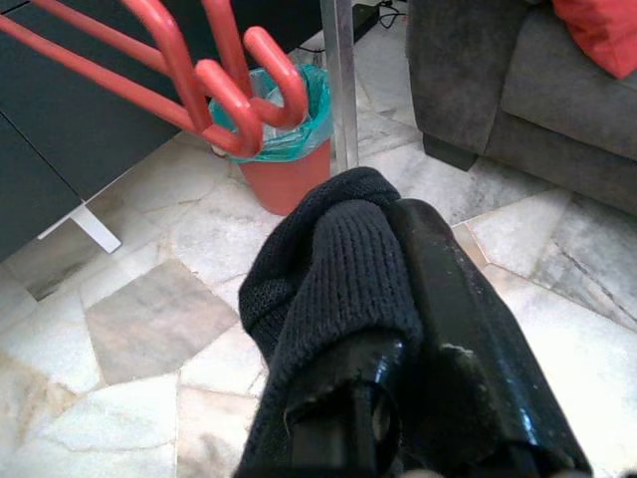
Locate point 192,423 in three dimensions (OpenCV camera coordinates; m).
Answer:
(-0.224, 0.336, 0.715)

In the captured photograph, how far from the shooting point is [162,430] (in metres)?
0.71

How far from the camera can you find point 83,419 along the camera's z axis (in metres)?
0.74

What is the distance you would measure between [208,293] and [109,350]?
0.727ft

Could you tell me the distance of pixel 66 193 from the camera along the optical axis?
2.394ft

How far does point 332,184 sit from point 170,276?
0.87 meters

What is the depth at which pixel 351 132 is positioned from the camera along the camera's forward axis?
46.9cm

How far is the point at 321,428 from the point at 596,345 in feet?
2.68

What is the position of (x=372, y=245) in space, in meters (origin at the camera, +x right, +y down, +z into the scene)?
(0.009, 0.002, 0.068)

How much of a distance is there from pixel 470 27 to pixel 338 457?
77.5 cm

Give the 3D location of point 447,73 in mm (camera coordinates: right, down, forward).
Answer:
(246, -308, 777)

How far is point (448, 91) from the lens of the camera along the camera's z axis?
805mm

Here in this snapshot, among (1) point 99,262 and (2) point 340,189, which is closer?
(2) point 340,189

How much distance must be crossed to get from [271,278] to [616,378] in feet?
2.63

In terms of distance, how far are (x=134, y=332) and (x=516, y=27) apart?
2.911ft

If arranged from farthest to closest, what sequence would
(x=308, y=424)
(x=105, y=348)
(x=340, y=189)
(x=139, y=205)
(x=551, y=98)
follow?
(x=139, y=205)
(x=105, y=348)
(x=551, y=98)
(x=340, y=189)
(x=308, y=424)

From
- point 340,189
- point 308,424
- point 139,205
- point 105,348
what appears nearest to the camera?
point 308,424

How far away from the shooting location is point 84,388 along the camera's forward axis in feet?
2.55

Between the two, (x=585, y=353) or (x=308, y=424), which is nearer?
(x=308, y=424)

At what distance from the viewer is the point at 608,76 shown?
57.0cm

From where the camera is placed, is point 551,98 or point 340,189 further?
point 551,98

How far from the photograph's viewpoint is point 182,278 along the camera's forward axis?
0.89m

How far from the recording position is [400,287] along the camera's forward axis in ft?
0.20
